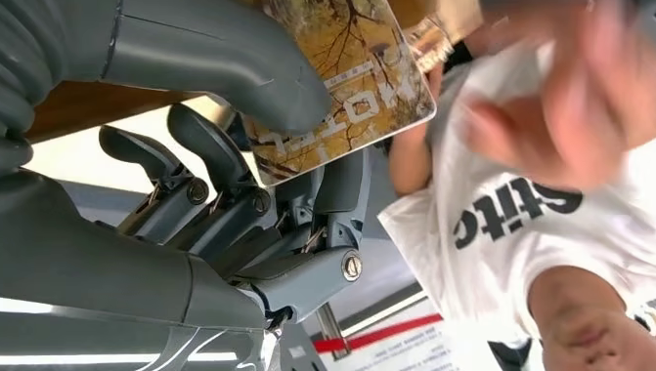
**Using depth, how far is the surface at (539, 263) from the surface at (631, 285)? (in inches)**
5.0 in

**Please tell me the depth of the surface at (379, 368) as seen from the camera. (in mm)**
6061 mm

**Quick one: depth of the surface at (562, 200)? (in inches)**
27.1 in

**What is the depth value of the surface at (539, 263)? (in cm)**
69.3 cm

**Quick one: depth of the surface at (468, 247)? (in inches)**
29.9 in

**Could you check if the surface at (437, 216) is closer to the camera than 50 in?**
yes

